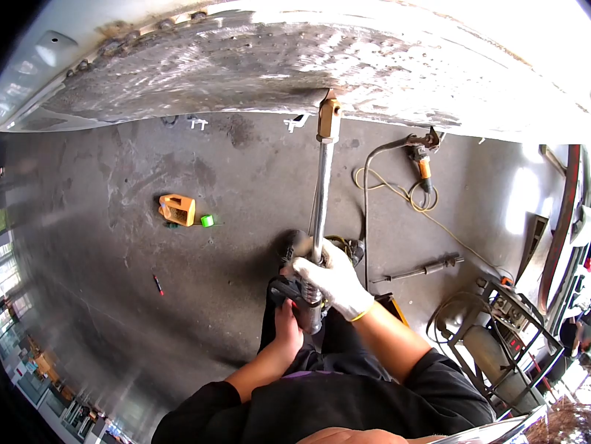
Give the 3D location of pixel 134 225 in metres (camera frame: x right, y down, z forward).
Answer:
(-1.130, 0.013, 1.290)

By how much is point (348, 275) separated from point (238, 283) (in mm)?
1076

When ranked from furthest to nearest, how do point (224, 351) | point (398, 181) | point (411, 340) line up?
point (224, 351)
point (398, 181)
point (411, 340)

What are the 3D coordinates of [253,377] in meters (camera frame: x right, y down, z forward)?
(-0.107, 0.363, 0.436)

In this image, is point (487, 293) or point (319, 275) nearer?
point (319, 275)

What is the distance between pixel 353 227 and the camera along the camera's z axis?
3.932 ft

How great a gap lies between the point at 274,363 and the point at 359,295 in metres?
0.27

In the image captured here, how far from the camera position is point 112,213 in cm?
129.3

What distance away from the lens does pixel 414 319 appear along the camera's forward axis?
1381 millimetres

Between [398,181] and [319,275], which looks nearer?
[319,275]

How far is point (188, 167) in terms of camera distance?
1.16 meters

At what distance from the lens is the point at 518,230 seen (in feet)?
3.70

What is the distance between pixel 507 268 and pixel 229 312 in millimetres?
2155

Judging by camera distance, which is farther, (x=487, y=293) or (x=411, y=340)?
(x=487, y=293)

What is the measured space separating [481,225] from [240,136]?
63.08 inches

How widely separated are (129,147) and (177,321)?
1273 millimetres

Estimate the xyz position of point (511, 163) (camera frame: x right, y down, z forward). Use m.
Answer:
(1.463, -0.423, 0.973)

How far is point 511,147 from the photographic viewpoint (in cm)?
93.0

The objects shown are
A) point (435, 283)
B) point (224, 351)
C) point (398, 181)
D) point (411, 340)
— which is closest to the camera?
point (411, 340)

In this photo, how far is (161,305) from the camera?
139.5cm

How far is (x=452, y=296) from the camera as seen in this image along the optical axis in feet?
4.35

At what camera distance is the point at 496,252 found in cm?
116.5

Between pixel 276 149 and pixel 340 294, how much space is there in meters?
0.92
